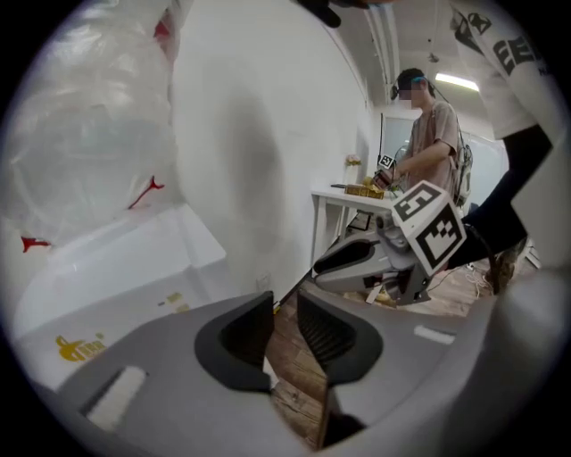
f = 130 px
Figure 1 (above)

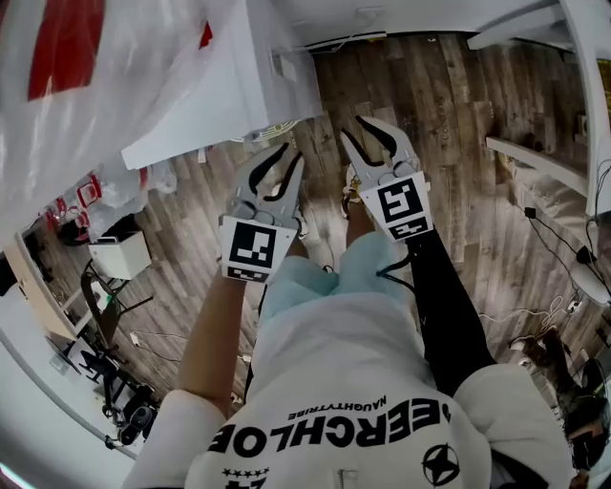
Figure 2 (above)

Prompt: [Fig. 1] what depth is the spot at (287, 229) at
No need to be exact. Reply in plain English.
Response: From the lens, the spot at (287, 229) is about 0.70 meters away.

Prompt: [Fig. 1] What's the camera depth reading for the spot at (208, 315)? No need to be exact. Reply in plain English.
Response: The depth of the spot at (208, 315) is 0.06 meters.

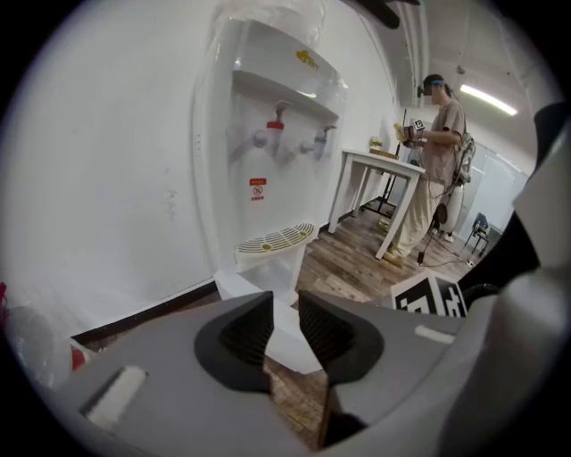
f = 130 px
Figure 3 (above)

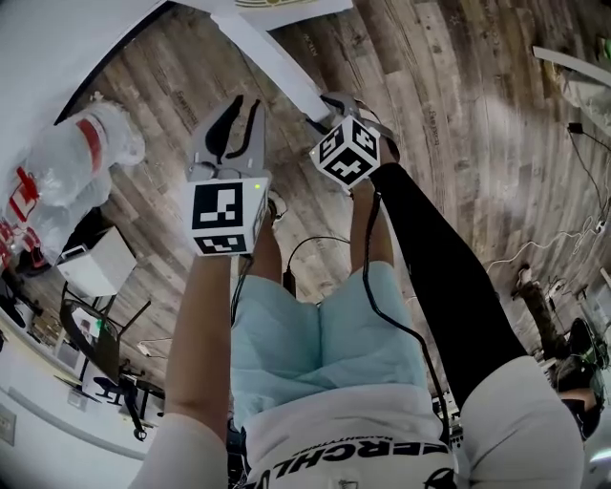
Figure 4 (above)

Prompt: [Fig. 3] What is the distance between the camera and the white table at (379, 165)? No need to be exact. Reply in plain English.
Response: The white table at (379, 165) has a depth from the camera of 0.79 meters.

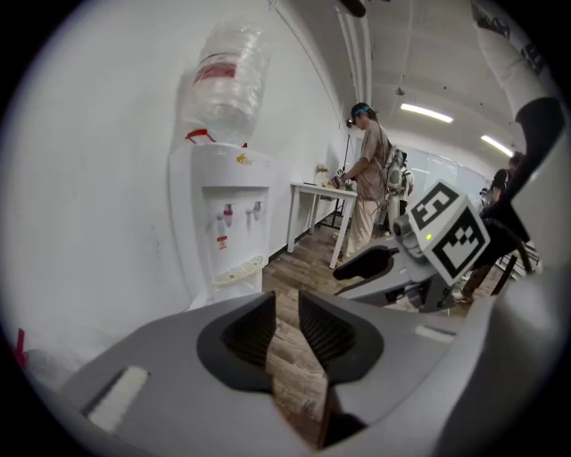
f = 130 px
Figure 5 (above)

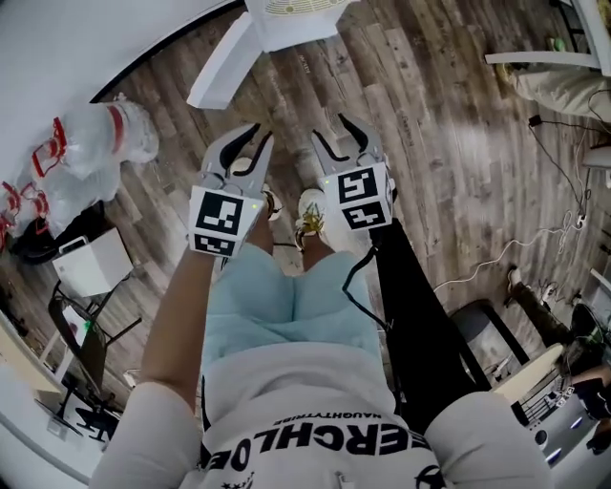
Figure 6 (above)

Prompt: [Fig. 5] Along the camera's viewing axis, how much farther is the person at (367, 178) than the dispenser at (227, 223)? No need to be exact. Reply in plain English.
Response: How much farther the person at (367, 178) is than the dispenser at (227, 223) from the camera: 0.65 meters.

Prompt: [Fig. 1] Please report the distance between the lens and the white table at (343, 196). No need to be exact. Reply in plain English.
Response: The image puts the white table at (343, 196) at a depth of 0.69 meters.

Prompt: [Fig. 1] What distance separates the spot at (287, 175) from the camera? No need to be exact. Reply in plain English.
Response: The distance between the lens and the spot at (287, 175) is 0.59 meters.

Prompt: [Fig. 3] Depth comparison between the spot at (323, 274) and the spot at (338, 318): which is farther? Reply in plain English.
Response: Given the spot at (323, 274) and the spot at (338, 318), the farther one from the lens is the spot at (323, 274).

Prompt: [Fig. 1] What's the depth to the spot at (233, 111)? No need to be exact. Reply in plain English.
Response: The range from the camera to the spot at (233, 111) is 0.31 meters.

